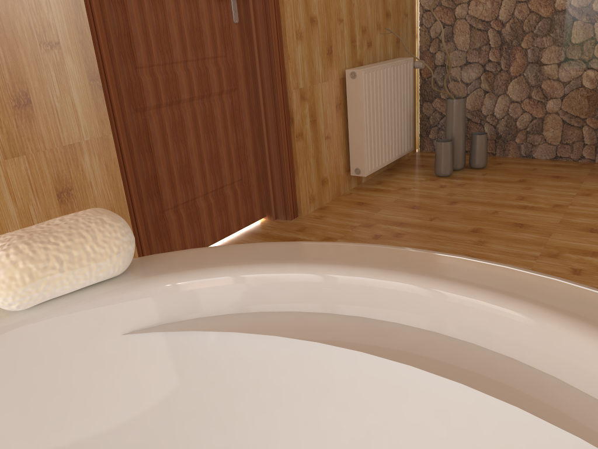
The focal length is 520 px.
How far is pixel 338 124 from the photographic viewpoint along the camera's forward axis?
291 centimetres

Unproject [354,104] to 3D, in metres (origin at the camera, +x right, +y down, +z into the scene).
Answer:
(0.31, -0.66, 2.88)

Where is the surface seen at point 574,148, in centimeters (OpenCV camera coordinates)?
(172, -48, 323)

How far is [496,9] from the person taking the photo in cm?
322

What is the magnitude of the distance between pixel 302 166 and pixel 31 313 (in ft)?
7.24

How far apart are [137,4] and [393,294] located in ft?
5.89

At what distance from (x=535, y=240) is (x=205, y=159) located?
1484 mm

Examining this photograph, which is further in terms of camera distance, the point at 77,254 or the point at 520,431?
the point at 77,254

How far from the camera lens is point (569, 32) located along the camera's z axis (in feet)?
9.97

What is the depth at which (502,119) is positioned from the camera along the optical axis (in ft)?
11.2

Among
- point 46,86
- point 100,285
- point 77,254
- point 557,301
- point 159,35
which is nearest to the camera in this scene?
point 557,301

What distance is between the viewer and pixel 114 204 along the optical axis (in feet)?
5.87

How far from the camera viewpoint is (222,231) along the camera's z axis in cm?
248

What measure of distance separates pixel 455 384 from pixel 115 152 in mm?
1523

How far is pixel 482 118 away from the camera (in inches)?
138

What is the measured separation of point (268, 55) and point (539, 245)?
148 cm

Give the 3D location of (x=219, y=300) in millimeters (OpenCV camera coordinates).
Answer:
(-91, 86, 591)

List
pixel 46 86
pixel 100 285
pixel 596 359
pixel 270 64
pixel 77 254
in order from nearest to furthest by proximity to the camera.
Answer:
pixel 596 359 → pixel 77 254 → pixel 100 285 → pixel 46 86 → pixel 270 64

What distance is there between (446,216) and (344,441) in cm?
211

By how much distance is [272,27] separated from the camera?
237 cm

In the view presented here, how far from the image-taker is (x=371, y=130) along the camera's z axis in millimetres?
2972

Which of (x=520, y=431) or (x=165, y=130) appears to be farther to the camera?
(x=165, y=130)

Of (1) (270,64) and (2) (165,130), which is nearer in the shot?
(2) (165,130)
